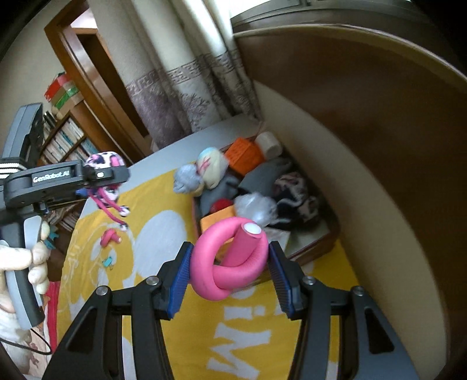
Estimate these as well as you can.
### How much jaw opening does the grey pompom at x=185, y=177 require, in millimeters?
Maybe 45 mm.

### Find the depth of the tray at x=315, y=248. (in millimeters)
It's roughly 184 mm from the lens.

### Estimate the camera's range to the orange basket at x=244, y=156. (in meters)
The camera is 0.303 m from the orange basket at x=244, y=156.

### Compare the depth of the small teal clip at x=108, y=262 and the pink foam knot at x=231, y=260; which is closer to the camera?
The pink foam knot is nearer.

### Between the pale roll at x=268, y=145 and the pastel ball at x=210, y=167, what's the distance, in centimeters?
That's roughly 10.5 cm.

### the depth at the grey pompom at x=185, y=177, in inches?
10.2 in.

